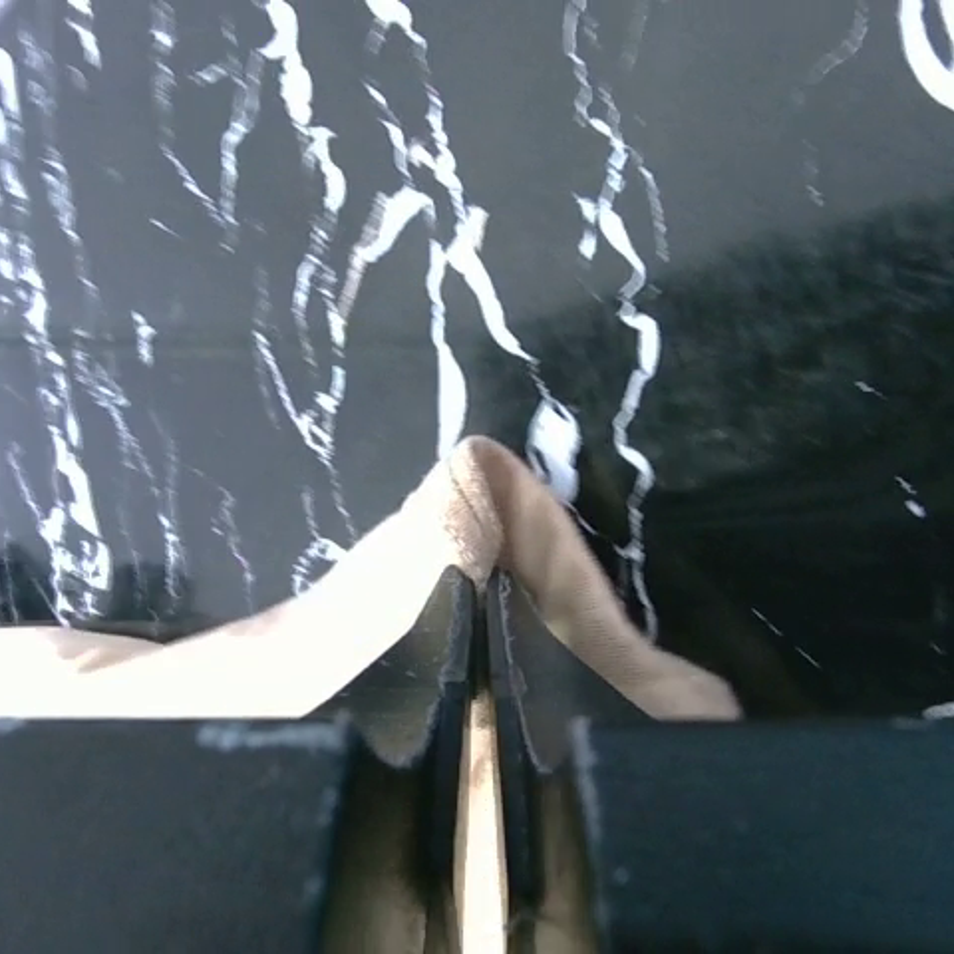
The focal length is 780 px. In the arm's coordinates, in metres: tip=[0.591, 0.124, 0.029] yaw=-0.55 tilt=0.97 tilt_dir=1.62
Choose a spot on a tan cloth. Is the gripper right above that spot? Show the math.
Tan cloth: pixel (477, 515)
Spot straight below the gripper: (479, 587)
Error right in the image ~ -0.006 m
Error up in the image ~ 0.013 m
Image right, in the arm's axes = (cos(yaw), sin(yaw)) = (cos(-0.55), sin(-0.55)) = (0.853, -0.523)
Image up, in the arm's axes = (-sin(yaw), cos(yaw)) = (0.523, 0.853)
Move = error right * image right + error up * image up = -0.006 * (0.853, -0.523) + 0.013 * (0.523, 0.853) = (0.002, 0.014) m
New position = tip + move = (0.591, 0.124) + (0.002, 0.014) = (0.593, 0.138) m
Length of the move = sqrt(0.002**2 + 0.014**2) = 0.014 m
Lined up (within 0.02 m)? 0.014 < 0.02, so yes
